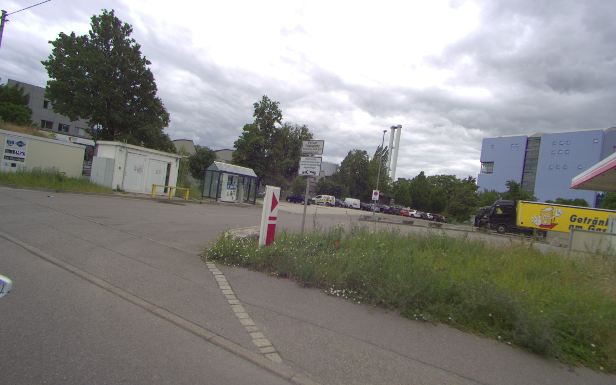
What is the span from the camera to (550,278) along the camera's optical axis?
5.59 meters

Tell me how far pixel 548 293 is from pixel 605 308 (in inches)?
24.6

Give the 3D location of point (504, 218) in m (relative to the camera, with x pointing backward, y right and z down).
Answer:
(-37.33, 23.03, 2.04)

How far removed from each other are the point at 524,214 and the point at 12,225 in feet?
141

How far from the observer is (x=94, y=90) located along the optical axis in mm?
25982

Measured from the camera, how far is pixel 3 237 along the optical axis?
6.34 meters

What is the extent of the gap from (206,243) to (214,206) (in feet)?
53.3

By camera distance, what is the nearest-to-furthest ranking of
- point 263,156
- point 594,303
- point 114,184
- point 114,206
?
point 594,303
point 114,206
point 114,184
point 263,156

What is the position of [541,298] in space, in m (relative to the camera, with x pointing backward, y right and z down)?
(-4.59, 3.37, 1.36)

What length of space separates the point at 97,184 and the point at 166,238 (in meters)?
14.3

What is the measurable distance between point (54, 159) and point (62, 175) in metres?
3.10

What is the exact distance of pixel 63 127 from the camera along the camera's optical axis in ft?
179

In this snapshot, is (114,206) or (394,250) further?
(114,206)

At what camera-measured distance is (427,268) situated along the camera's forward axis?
458cm

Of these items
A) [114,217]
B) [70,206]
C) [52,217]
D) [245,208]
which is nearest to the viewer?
[52,217]

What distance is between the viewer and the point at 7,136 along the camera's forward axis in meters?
17.5

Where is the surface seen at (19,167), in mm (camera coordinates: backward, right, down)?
(-17950, -16437, -1825)

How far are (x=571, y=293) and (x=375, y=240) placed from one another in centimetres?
302

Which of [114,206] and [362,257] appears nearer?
[362,257]

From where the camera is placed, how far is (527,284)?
16.3 feet

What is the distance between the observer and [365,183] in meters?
70.6

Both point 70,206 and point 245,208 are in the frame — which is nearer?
point 70,206

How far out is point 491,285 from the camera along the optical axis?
4528 mm
